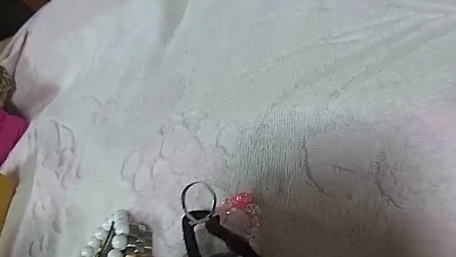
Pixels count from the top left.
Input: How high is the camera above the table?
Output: 14 centimetres
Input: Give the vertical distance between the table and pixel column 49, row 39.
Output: 4 centimetres
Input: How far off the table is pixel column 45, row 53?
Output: 3 centimetres
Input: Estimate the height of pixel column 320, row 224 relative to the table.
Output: 0 centimetres
